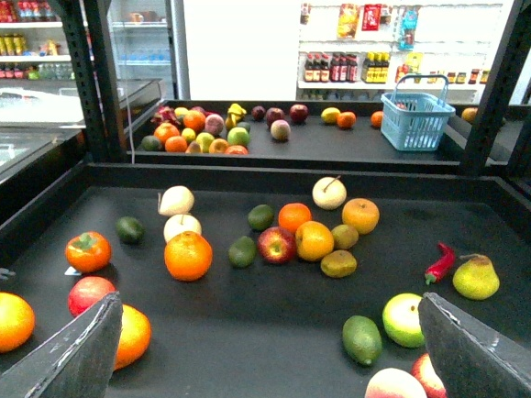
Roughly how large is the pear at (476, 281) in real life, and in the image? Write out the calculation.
Real size ~ 8.1 cm
Edge pixels: (476, 254), (476, 299)
Size in the image = 299 - 254 = 45 px
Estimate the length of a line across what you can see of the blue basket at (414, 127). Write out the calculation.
Real size ~ 26.9 cm
Edge pixels: (383, 112), (454, 112)
Size in the image = 454 - 383 = 71 px
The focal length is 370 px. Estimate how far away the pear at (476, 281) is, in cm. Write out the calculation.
Distance = focal length * real size / size in the image = 370 * 8.1 / 45 = 66.6 cm
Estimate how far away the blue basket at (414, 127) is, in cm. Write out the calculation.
Distance = focal length * real size / size in the image = 370 * 26.9 / 71 = 140.2 cm
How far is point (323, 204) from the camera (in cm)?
96.7
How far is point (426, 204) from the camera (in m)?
0.995
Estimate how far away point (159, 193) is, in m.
1.045
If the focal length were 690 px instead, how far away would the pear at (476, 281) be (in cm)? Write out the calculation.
Distance = focal length * real size / size in the image = 690 * 8.1 / 45 = 124.2 cm
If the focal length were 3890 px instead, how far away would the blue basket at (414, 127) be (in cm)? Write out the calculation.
Distance = focal length * real size / size in the image = 3890 * 26.9 / 71 = 1473.8 cm
